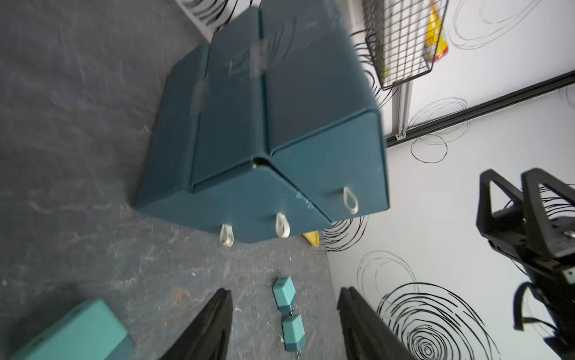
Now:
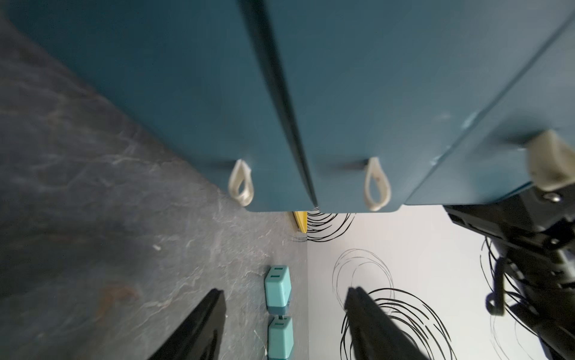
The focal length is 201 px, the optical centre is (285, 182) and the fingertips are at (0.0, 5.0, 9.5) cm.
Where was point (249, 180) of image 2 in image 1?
[230, 233]
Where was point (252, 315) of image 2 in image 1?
[263, 311]
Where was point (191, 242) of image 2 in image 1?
[211, 269]
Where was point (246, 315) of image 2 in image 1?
[257, 311]
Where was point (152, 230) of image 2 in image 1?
[190, 266]
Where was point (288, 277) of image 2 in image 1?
[291, 284]
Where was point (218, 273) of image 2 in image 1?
[231, 284]
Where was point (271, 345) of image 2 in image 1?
[285, 334]
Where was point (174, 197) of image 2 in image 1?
[198, 248]
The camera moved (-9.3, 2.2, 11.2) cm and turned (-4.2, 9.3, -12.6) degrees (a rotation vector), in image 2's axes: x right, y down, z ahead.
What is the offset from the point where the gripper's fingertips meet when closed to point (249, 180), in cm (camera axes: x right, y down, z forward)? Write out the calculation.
In image 1: (230, 233)
Lens distortion: small
Without the rotation = (230, 233) rotated by (4.2, -9.3, 12.6) degrees = (185, 203)
Shift in x = 185 - 249 = -64 px
Pixels from centre = 185 - 285 = -100 px
Depth = (focal length * move right - pixels from centre * move ahead) / shift = (201 * (-9.3) - (-100) * 11.2) / (-64) = (-1869.3 - (-1120)) / (-64) = -749.3 / (-64) = 11.7 cm
Right of the camera = (x - centre x) * depth / focal length = (249 - 285) * 11.7 / 201 = -2.1 cm
Down from the camera = (y - centre y) * depth / focal length = (180 - 182) * 11.7 / 201 = -0.1 cm
Offset = (right, down, depth) - fingertips = (-2.1, -0.1, 11.7) - (0.0, 5.0, 9.5) = (-2.1, -5.1, 2.2) cm
Between the fingers? no
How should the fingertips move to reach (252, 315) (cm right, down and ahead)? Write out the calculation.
In image 1: (263, 311)
Lens distortion: small
Without the rotation = (263, 311) rotated by (4.2, -9.3, 12.6) degrees = (205, 285)
Shift in x = 205 - 252 = -47 px
Pixels from centre = 205 - 285 = -80 px
Depth = (focal length * move right - pixels from centre * move ahead) / shift = (201 * (-9.3) - (-80) * 11.2) / (-47) = (-1869.3 - (-896)) / (-47) = -973.3 / (-47) = 20.7 cm
Right of the camera: about -3.4 cm
Down from the camera: about 12.8 cm
Offset = (right, down, depth) - fingertips = (-3.4, 12.8, 20.7) - (0.0, 5.0, 9.5) = (-3.4, 7.8, 11.2) cm
Between the fingers? no
